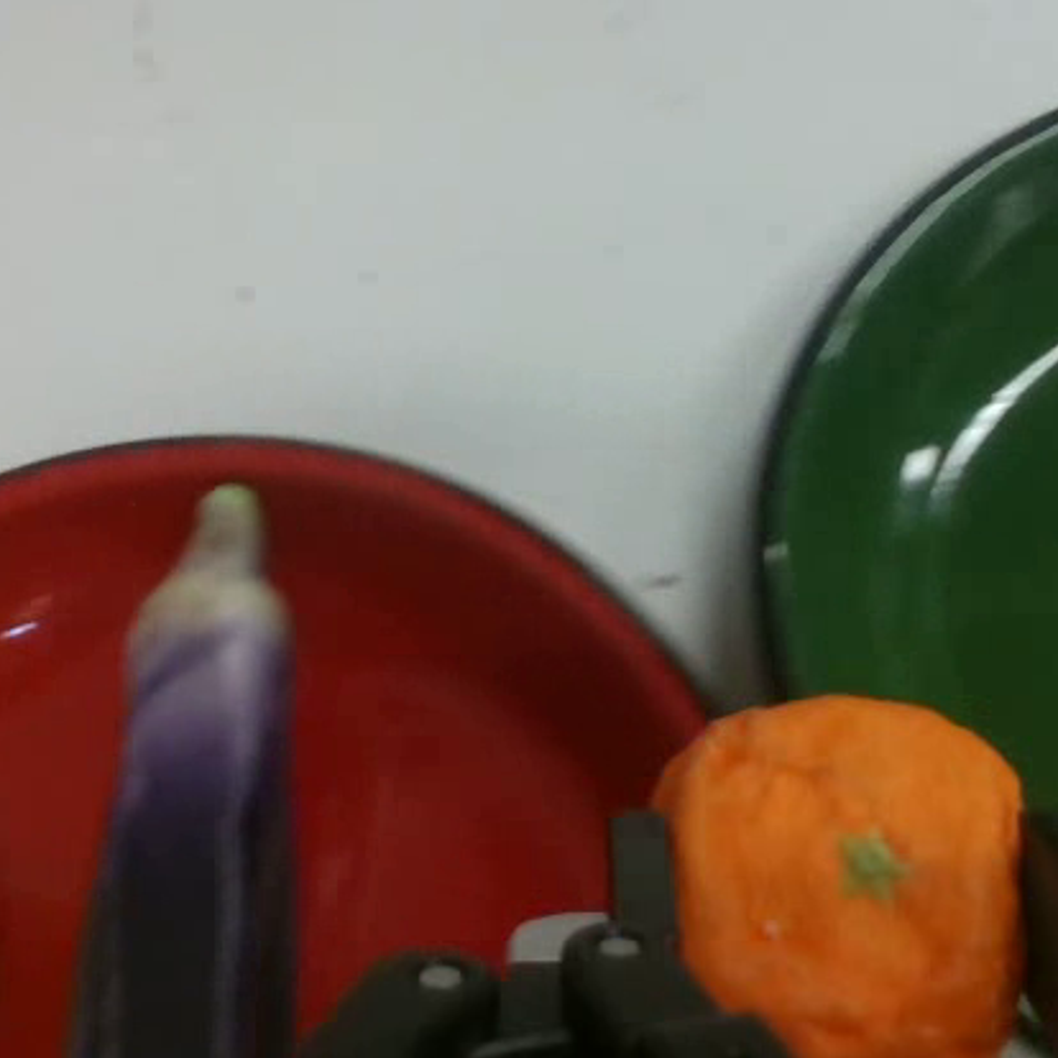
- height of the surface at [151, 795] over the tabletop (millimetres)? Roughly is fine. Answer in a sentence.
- It's 38mm up.
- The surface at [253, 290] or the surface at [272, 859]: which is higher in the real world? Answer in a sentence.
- It's the surface at [272, 859].
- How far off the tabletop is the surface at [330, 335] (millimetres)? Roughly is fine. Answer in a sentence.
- It's 0mm up.
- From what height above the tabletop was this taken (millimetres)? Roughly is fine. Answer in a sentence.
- The camera is at 291mm.
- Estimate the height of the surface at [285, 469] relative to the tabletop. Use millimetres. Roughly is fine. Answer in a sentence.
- Its height is 39mm.
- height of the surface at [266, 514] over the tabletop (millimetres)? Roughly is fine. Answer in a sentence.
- Its height is 32mm.
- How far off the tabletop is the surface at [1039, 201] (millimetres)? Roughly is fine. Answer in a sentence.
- It's 25mm up.
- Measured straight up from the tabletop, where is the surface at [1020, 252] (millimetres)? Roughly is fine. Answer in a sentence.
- It's 20mm up.
